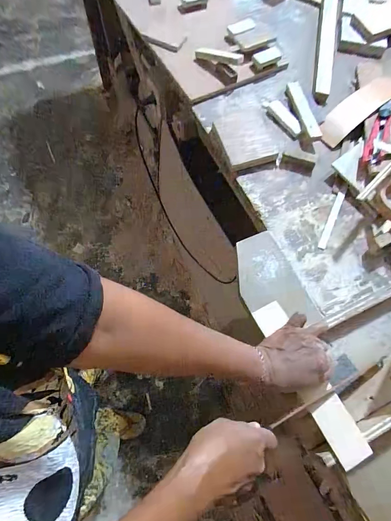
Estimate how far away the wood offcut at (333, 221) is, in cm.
51.4
